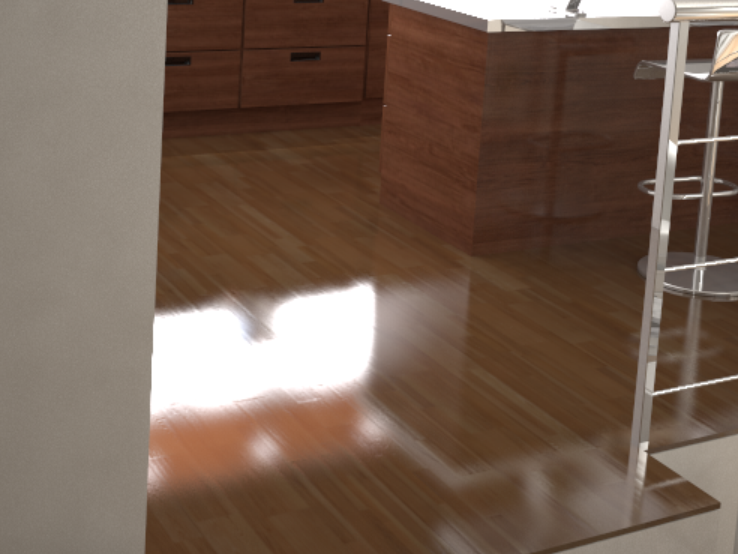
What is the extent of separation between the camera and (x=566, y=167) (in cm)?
447

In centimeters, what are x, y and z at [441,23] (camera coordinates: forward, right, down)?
(437, 25, -84)

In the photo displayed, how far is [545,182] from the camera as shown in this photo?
4.45 metres

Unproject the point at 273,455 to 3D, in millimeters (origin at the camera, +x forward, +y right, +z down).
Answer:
(3031, -210, 382)

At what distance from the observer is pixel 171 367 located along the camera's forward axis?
343 cm

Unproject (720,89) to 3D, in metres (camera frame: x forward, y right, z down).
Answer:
(4.13, 1.11, -0.59)

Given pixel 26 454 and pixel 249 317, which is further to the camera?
pixel 249 317

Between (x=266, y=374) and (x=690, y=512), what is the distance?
109 cm

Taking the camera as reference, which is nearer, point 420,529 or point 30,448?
point 30,448

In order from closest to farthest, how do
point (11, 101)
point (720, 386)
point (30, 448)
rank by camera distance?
point (11, 101), point (30, 448), point (720, 386)

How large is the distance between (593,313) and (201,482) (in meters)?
1.51

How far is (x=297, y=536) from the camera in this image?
2.73m

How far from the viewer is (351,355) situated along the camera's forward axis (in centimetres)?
357

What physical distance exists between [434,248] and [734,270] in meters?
0.98

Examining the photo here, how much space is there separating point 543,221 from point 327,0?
1.76 metres

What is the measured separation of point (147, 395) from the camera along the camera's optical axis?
8.15ft

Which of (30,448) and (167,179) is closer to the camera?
(30,448)

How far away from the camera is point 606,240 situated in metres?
4.64

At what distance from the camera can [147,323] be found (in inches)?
95.9

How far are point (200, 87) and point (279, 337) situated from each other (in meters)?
2.17

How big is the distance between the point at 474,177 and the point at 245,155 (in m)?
1.40

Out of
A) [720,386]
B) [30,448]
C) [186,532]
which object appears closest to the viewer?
[30,448]

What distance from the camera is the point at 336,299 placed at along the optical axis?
395 centimetres
